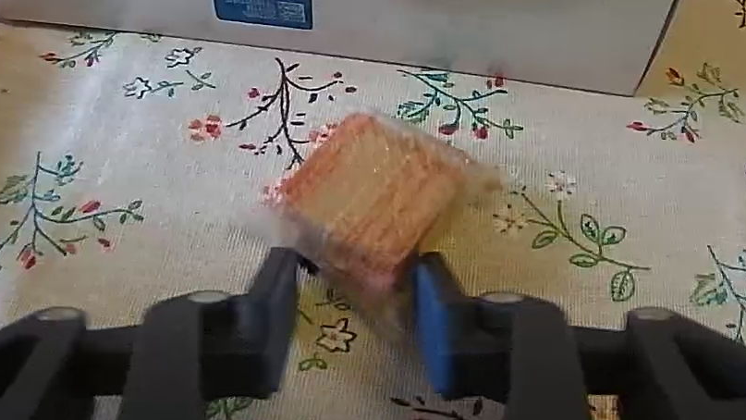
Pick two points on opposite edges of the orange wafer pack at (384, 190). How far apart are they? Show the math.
Real size ~ 3.9 cm
Edge pixels: (326, 275), (425, 133)
Size in the image = sqrt((425 - 326)**2 + (275 - 133)**2) = 173 px
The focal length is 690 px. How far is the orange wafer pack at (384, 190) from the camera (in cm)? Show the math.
Distance from the camera = focal length * real size / size in the image = 690 * 3.9 / 173 = 15.6 cm
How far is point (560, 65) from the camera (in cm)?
21.4
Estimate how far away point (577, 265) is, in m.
0.18
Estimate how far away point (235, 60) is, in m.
0.23
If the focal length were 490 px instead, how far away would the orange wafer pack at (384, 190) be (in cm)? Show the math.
Distance from the camera = focal length * real size / size in the image = 490 * 3.9 / 173 = 11.0 cm
